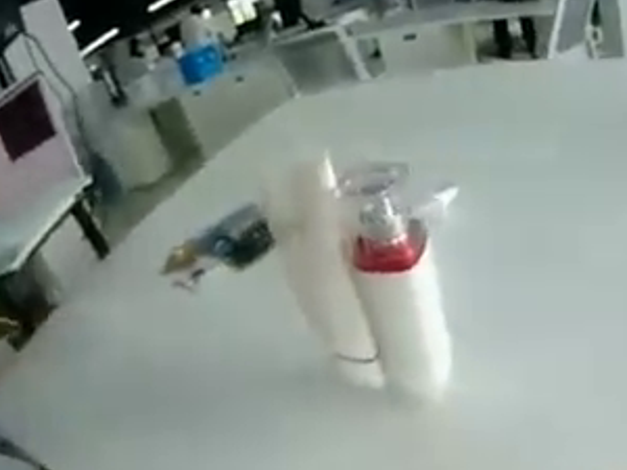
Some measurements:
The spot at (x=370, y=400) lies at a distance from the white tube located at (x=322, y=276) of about 0.111 m.
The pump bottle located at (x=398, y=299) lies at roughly 0.244 m from the camera.
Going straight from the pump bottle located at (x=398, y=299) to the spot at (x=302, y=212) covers 0.074 m.
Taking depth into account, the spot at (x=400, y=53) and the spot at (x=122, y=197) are 2.997 m apart.
